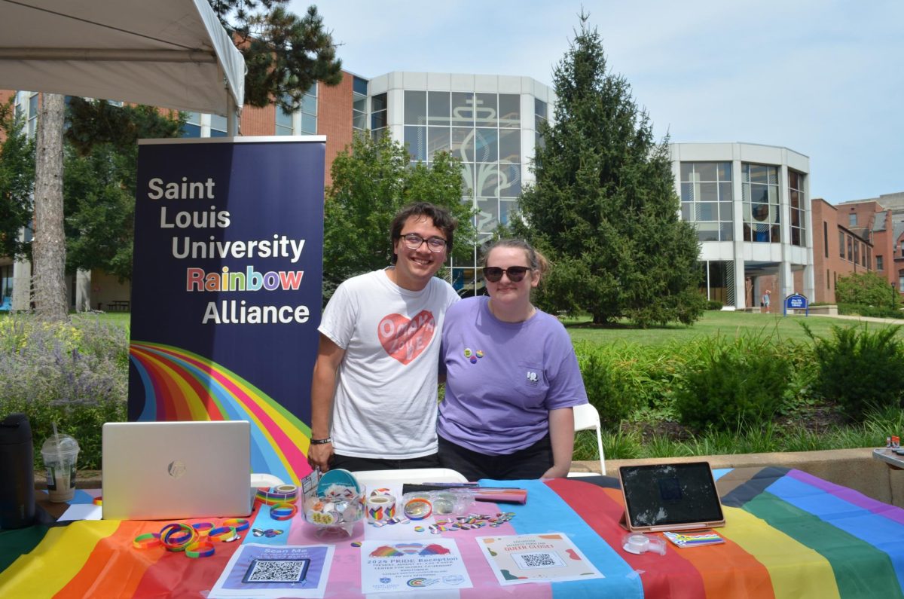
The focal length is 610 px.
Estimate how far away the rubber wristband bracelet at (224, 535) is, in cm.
170.7
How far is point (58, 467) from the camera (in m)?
2.111
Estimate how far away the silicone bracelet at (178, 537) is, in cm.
164.9
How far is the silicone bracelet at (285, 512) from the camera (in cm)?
190.8
